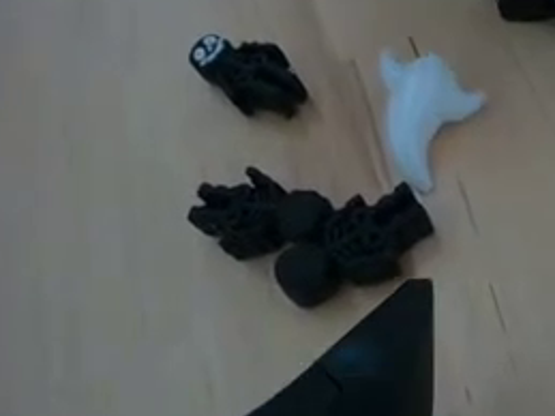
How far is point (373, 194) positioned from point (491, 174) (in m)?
0.029

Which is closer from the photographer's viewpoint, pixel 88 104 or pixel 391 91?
pixel 391 91

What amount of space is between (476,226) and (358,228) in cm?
2.7

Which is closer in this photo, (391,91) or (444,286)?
(444,286)

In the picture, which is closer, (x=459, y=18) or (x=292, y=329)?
(x=292, y=329)

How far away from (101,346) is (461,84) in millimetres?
110

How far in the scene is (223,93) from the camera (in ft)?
0.699

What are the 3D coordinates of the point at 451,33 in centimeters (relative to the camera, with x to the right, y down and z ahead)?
(4.8, -4.8, 18.6)

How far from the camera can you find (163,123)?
0.216 m

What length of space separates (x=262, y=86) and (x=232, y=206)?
3.5 cm

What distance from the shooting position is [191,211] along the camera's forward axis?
0.177 m

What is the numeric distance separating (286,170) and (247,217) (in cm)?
2.3

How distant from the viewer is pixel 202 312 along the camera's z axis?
0.173m

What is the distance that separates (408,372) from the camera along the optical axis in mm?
73

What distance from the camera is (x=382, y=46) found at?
19.4cm

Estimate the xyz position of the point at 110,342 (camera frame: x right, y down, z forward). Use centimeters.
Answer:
(-3.8, 3.2, 17.9)

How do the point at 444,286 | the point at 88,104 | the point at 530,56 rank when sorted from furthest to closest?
1. the point at 88,104
2. the point at 530,56
3. the point at 444,286

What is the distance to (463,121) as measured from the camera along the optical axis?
17.1 centimetres

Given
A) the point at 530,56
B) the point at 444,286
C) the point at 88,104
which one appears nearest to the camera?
the point at 444,286

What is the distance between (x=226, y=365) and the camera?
0.532ft

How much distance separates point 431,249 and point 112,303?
0.081 m

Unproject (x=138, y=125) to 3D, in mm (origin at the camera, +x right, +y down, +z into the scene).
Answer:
(-40, -25, 221)

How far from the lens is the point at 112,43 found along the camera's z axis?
244 mm
